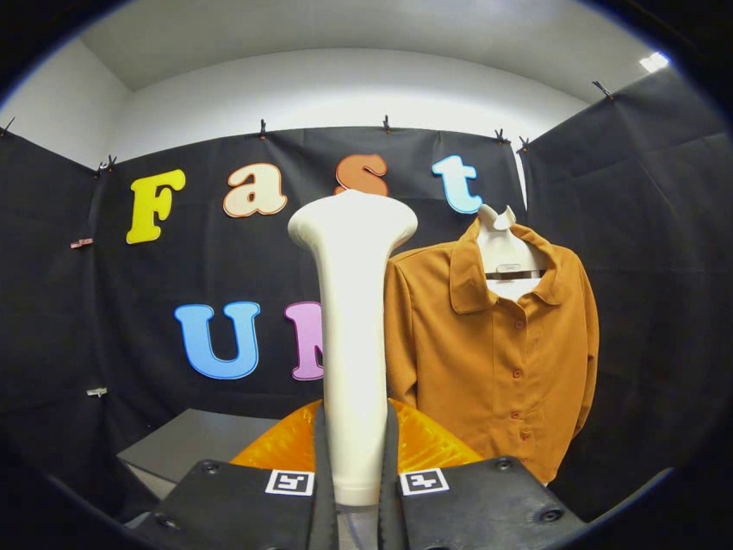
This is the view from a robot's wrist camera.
I'd like the distance from the camera to the spot at pixel column 537, row 461. I need it in centimetres. Roughly is fine. Format: JSON Answer: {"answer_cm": 35}
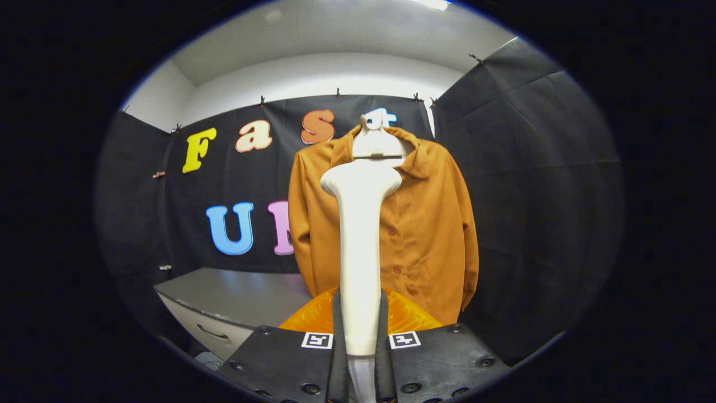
I'd like the distance from the camera to the spot at pixel column 264, row 315. I need it in centimetres. Roughly is fine. Format: JSON Answer: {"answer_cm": 27}
